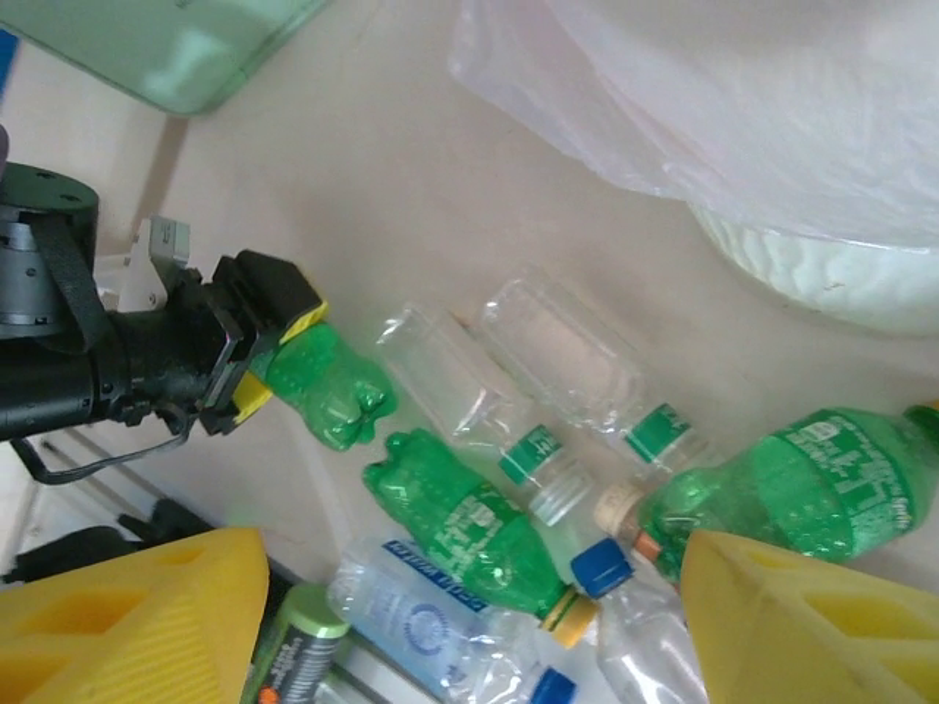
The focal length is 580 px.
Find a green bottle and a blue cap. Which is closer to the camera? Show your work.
Green bottle: at (341, 392), depth ≈ 36.1 cm
Blue cap: at (602, 568), depth ≈ 31.4 cm
Comparison: 31.4 < 36.1
Closer to the camera: blue cap
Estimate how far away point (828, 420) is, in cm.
25.7
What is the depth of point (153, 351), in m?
0.298
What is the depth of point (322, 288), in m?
0.482
